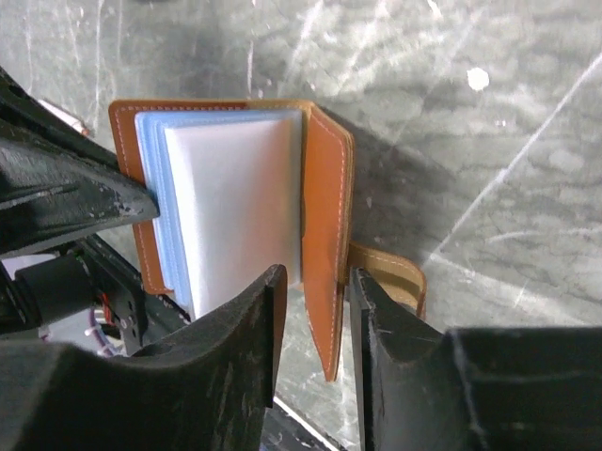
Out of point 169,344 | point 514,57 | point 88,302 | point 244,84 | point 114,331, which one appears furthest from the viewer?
point 114,331

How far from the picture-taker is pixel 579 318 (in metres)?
0.13

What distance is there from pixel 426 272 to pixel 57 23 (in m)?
0.37

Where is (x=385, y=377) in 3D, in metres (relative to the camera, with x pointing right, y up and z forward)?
(0.013, -0.023, 0.061)

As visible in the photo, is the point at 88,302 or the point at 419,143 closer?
the point at 419,143

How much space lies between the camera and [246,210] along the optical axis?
18.5cm

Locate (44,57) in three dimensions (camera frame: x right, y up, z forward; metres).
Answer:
(-0.237, 0.156, 0.395)

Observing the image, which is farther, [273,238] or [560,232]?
[273,238]

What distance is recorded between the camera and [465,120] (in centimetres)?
14.3

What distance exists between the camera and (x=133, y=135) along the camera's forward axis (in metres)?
0.18

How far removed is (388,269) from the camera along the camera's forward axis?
17.1 centimetres

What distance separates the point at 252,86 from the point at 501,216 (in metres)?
0.14

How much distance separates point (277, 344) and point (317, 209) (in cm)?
5.9

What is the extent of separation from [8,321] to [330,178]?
1.174 feet

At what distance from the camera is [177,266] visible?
0.20 m

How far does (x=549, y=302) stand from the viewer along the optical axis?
0.14m

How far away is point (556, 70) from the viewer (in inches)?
4.67
